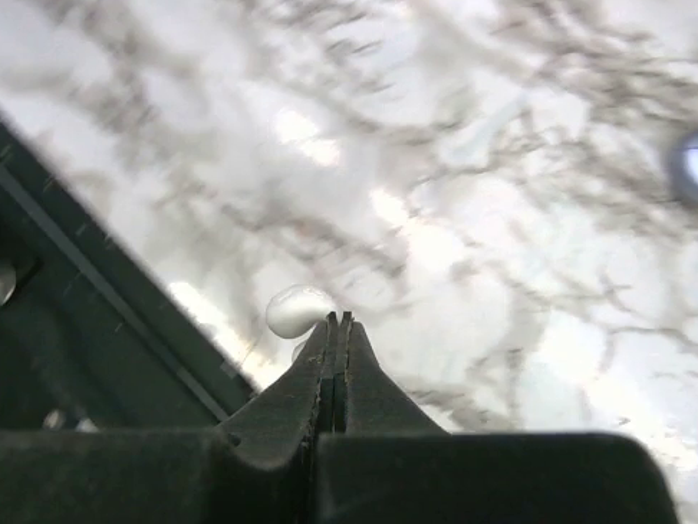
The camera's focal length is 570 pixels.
**Question:** what depth is the surface at column 471, row 256 at
Report lengths in m. Digits only.
**Answer:** 0.346

**Question:** what depth is the surface at column 230, row 247 at
Report lengths in m. Digits only.
**Answer:** 0.371

**Question:** what depth is the surface at column 609, row 175 at
Report lengths in m. Digits only.
**Answer:** 0.342

**Question:** what depth is the surface at column 33, row 203 at
Report lengths in m. Digits only.
**Answer:** 0.398

**Question:** what depth is the surface at column 170, row 368 at
Report lengths in m. Digits only.
**Answer:** 0.365

**Question:** what depth is the surface at column 641, row 168 at
Report lengths in m. Digits only.
**Answer:** 0.340

